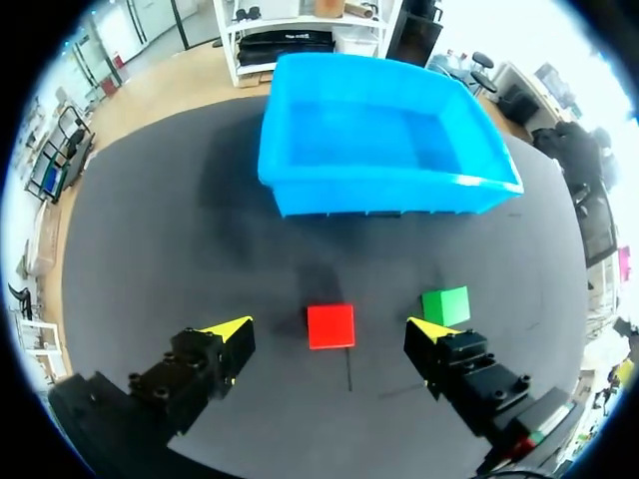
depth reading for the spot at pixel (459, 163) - 8.2 inches
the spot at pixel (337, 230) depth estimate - 7.0 inches
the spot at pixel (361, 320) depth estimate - 6.3 inches
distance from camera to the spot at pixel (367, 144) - 7.9 inches
